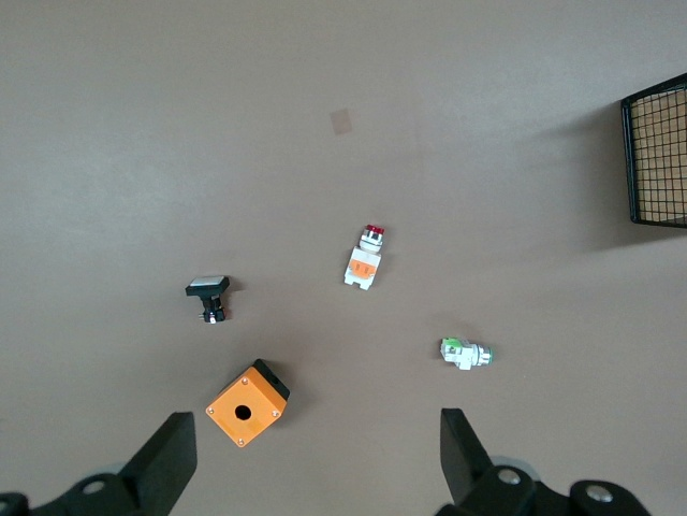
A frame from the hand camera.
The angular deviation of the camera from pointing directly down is 10°.
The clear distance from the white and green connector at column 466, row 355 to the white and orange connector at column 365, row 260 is 12.2cm.
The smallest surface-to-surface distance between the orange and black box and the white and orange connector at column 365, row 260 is 16.4cm.
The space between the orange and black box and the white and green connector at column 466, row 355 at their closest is 21.7cm.
